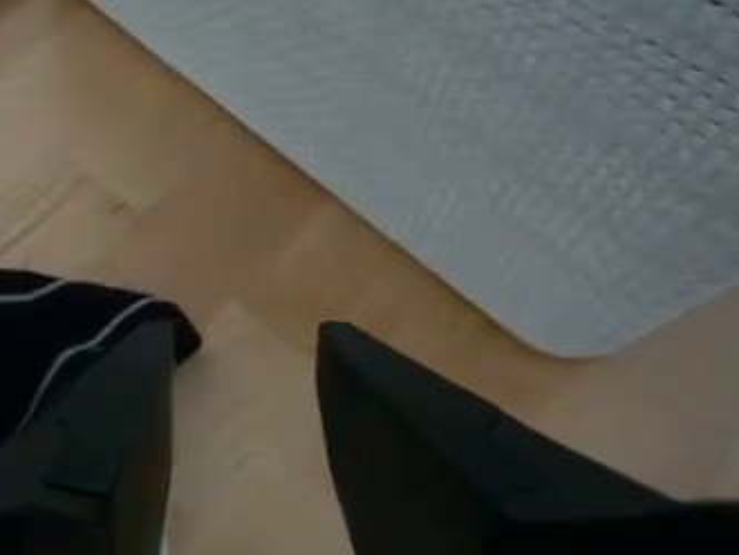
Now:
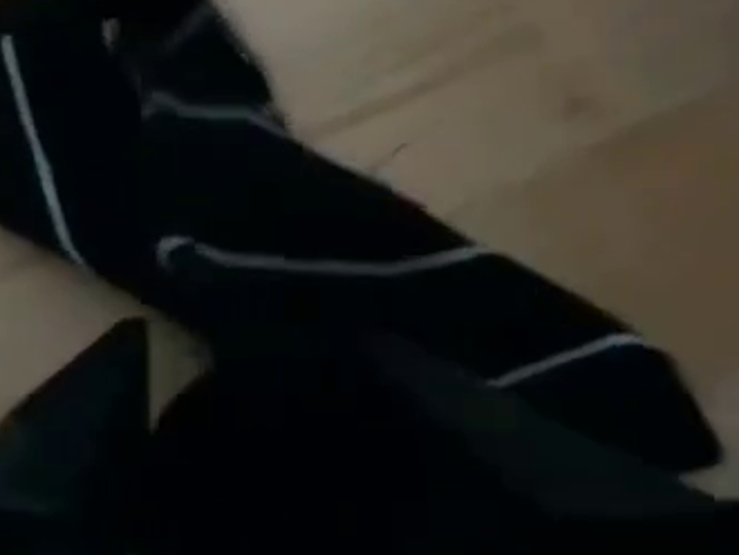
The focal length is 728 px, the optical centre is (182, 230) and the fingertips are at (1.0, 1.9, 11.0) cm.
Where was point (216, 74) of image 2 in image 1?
out of view
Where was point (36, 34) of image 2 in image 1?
out of view
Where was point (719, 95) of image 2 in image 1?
[184, 181]
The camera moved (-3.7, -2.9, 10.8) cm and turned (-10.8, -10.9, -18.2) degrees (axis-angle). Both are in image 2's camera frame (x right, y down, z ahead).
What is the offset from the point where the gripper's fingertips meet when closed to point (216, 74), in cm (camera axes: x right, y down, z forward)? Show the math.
In image 1: out of view, so can't triangulate
Depth ≈ 12.6 cm
Right of the camera = (x - centre x) × depth / focal length = (216 - 182) × 12.6 / 728 = 0.6 cm
Down from the camera = (y - centre y) × depth / focal length = (74 - 230) × 12.6 / 728 = -2.7 cm
Offset = (right, down, depth) - fingertips = (0.6, -2.7, 12.6) - (1.0, 1.9, 11.0) = (-0.4, -4.6, 1.6) cm
Between the fingers? no
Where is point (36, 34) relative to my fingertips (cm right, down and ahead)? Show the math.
In image 1: out of view, so can't triangulate
Depth ≈ 12.9 cm
Right of the camera = (x - centre x) × depth / focal length = (36 - 182) × 12.9 / 728 = -2.6 cm
Down from the camera = (y - centre y) × depth / focal length = (34 - 230) × 12.9 / 728 = -3.5 cm
Offset = (right, down, depth) - fingertips = (-2.6, -3.5, 12.9) - (1.0, 1.9, 11.0) = (-3.6, -5.4, 1.9) cm
Between the fingers? no
